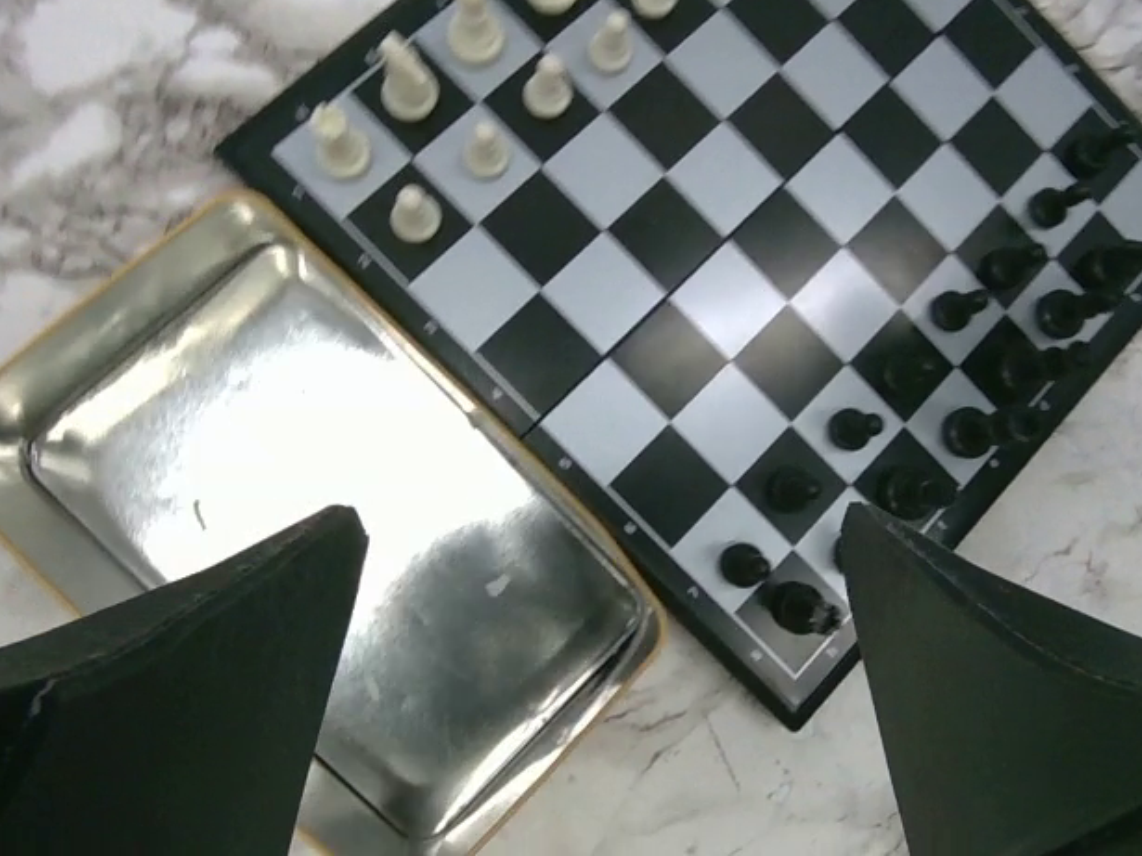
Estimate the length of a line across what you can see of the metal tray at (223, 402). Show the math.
True size ≈ 20.0 cm
Opposite edges: (72, 311), (548, 770)
Size in the image = √((548 - 72)² + (770 - 311)²) = 661 px
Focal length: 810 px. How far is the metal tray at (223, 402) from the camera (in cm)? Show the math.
Distance = focal length · true size / size in the image = 810 · 20.0 / 661 = 24.5 cm
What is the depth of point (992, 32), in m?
0.323
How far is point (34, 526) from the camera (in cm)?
23.7
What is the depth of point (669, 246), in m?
0.290
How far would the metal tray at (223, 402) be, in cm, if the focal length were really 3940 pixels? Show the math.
Distance = focal length · true size / size in the image = 3940 · 20.0 / 661 = 119.2 cm
